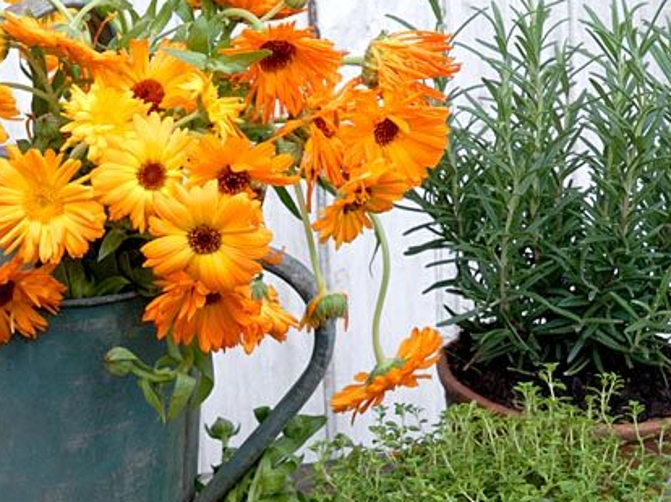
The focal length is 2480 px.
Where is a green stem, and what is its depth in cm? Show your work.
Position in the image: (381, 290)
Opposite edges: (376, 366), (378, 216)
Size in pixels = sqrt((378 - 376)**2 + (366 - 216)**2) = 150 px
Actual size ~ 7.6 cm
Depth = focal length * actual size / size in pixels = 2480 * 7.6 / 150 = 125.7 cm
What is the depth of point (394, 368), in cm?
125.1
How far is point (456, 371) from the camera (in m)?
1.462
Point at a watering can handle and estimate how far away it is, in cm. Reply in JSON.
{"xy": [281, 408], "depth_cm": 134.8}
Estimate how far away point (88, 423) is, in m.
1.317
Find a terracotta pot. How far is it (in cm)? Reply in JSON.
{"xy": [623, 431], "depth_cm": 135.2}
